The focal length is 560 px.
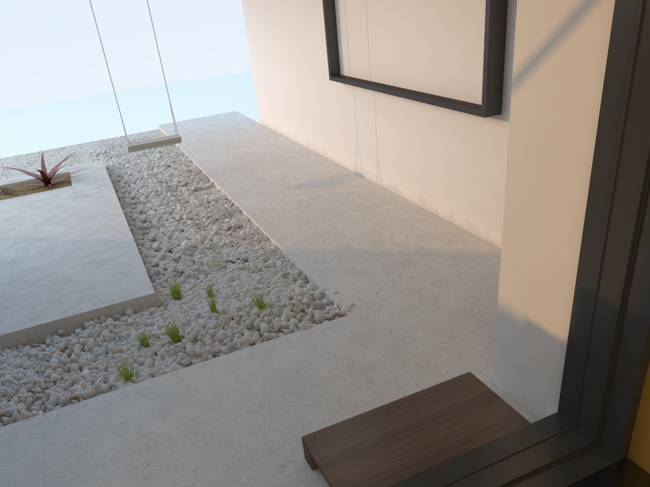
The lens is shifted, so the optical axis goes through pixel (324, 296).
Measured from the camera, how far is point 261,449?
204cm

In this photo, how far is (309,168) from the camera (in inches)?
198

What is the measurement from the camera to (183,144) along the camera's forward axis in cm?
633

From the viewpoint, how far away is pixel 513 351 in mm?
2054

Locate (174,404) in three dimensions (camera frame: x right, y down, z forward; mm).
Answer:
(-619, 445, 2311)

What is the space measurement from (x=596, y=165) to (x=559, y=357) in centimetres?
67

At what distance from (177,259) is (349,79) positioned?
6.24 ft

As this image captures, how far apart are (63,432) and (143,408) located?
0.31m

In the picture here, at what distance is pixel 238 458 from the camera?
201 centimetres

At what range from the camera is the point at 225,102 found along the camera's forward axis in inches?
490

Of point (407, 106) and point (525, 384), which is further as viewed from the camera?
point (407, 106)

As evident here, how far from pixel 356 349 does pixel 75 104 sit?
14456mm

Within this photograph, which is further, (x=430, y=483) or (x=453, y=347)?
(x=453, y=347)

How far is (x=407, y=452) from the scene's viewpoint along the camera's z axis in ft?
5.97

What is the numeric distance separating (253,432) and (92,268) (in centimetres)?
188

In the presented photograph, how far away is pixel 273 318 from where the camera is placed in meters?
2.86

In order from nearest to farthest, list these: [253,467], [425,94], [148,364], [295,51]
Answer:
[253,467], [148,364], [425,94], [295,51]

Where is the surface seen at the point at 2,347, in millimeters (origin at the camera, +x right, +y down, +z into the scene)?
(-1643, 259, 2858)

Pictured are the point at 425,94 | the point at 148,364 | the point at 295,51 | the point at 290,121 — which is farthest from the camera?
the point at 290,121

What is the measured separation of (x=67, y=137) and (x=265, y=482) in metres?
10.7

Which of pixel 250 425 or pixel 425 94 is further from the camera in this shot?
pixel 425 94

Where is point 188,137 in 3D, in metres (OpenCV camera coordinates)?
(-1.60, -1.86, 6.58)

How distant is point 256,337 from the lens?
2672 mm
